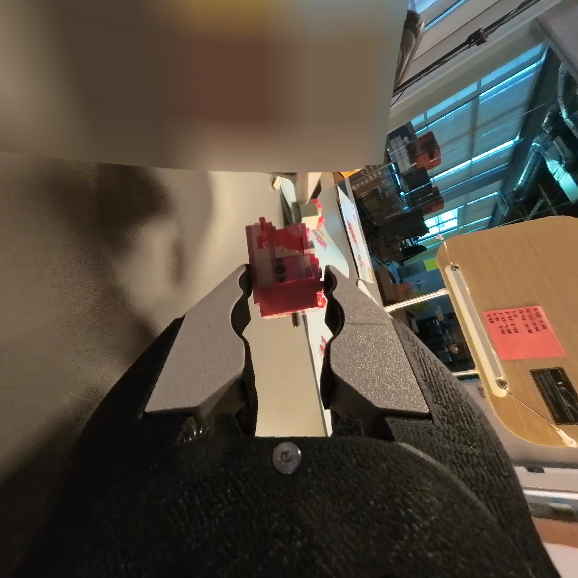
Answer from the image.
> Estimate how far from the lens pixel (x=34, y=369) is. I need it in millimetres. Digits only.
90
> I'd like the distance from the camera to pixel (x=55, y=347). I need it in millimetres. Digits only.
97
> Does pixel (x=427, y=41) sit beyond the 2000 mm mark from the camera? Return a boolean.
true
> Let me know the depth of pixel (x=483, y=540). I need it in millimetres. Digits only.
40
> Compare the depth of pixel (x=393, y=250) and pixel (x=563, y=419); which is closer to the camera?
pixel (x=563, y=419)
